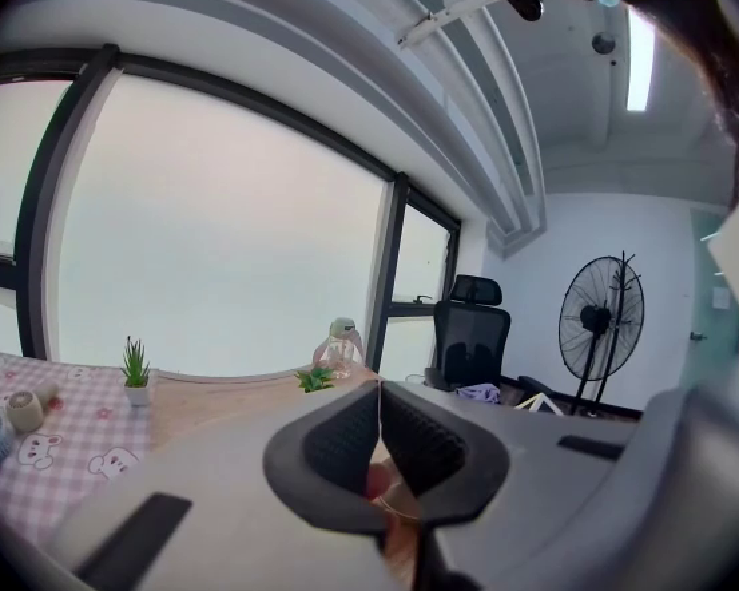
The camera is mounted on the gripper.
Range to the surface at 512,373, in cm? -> 218.8 cm
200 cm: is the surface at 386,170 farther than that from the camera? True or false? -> false
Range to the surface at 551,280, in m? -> 1.918 m
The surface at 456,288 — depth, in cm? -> 120.2 cm
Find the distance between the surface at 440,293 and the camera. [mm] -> 1860 mm
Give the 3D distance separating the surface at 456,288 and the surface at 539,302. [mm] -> 1743 mm
